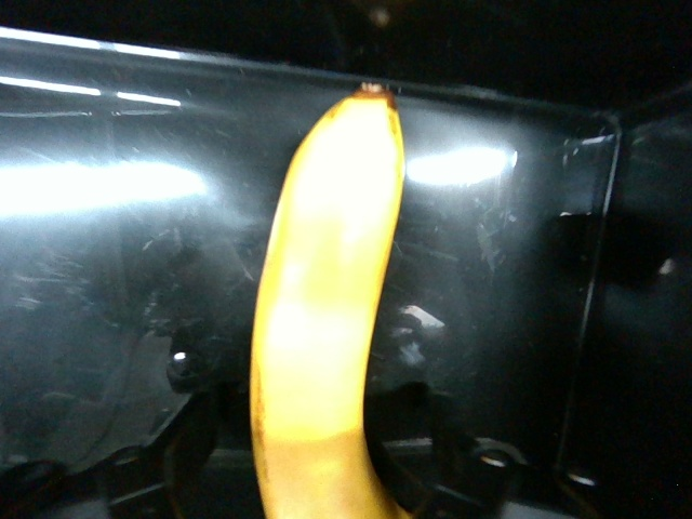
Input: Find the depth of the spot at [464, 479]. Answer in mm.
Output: 103 millimetres.
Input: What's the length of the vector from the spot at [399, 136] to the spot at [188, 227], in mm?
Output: 79 millimetres.
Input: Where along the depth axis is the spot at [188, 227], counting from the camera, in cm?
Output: 14.7 centimetres.
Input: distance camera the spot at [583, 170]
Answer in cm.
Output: 15.1 centimetres.
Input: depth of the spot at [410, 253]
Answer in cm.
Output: 15.2 centimetres.
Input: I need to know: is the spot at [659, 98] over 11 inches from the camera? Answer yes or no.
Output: No.
